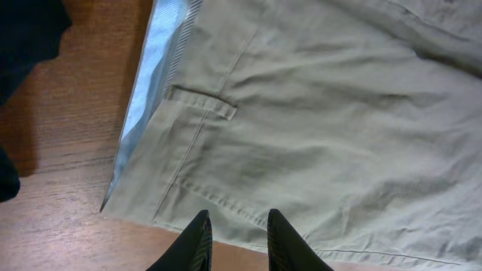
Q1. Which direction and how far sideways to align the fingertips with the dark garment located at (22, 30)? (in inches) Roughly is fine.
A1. left 5

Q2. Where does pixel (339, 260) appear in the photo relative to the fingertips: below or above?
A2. below

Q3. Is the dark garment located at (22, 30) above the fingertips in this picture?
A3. yes

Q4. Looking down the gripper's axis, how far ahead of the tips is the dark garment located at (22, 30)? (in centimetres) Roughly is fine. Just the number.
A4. 7

